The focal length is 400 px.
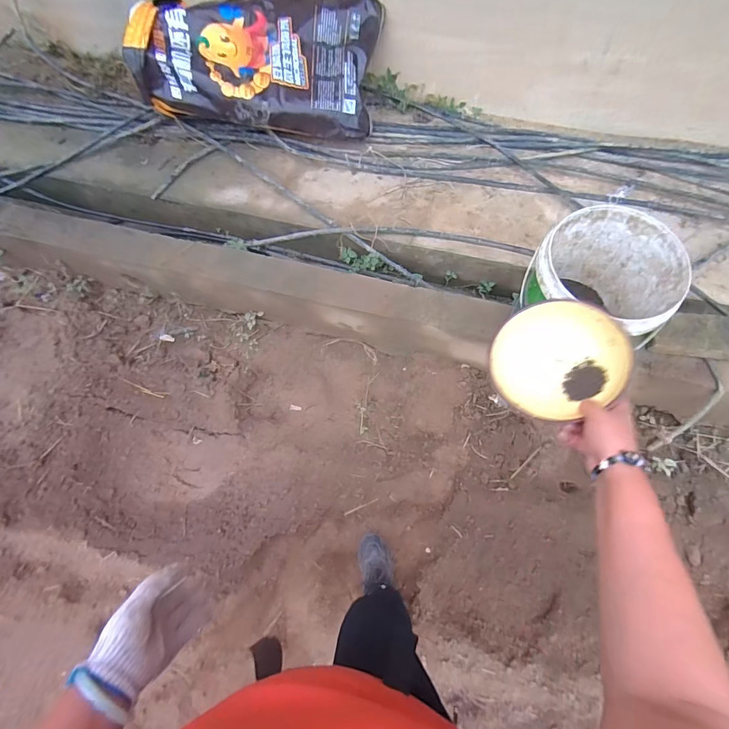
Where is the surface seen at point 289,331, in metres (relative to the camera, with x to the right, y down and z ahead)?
(-0.270, -0.118, 1.457)

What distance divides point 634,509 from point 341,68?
1.492 meters

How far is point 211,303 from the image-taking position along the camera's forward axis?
1518 millimetres

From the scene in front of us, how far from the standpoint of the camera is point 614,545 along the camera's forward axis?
1.291 feet

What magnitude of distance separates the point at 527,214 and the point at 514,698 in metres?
1.426

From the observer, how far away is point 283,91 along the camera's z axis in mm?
1312

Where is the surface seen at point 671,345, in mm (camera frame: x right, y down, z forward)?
(842, -51, 1070)

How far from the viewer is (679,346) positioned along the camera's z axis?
1.064 meters

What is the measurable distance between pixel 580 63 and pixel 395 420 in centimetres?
136.0

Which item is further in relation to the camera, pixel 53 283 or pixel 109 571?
pixel 53 283

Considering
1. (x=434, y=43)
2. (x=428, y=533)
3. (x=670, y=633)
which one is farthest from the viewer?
(x=434, y=43)

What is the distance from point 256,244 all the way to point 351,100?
1.896 feet

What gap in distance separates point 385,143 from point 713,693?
1548 millimetres

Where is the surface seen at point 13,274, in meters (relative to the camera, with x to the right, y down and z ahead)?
(-1.329, -0.339, 1.553)

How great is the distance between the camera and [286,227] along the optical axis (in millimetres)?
1389

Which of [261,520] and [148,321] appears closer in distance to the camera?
[261,520]

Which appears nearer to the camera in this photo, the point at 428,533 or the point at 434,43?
the point at 428,533

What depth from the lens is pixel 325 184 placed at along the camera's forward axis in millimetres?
1406

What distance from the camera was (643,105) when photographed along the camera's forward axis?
134.2cm

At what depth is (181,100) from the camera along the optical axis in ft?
4.336

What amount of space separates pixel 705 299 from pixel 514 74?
993 millimetres

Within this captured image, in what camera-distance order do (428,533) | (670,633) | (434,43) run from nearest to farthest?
(670,633) < (428,533) < (434,43)

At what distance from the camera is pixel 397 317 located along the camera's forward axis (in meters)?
1.237
